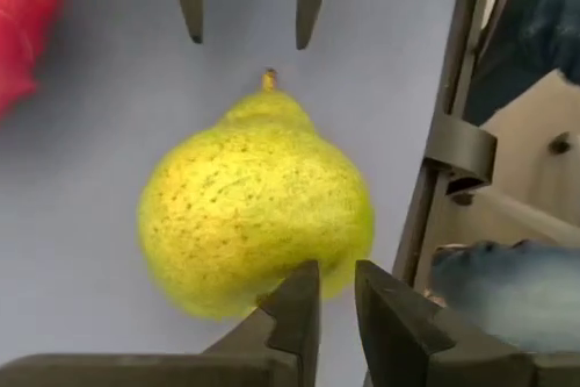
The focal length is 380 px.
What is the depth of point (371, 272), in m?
0.09
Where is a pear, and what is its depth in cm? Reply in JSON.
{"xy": [255, 207], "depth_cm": 11.3}
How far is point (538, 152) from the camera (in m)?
1.02
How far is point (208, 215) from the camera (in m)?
0.11
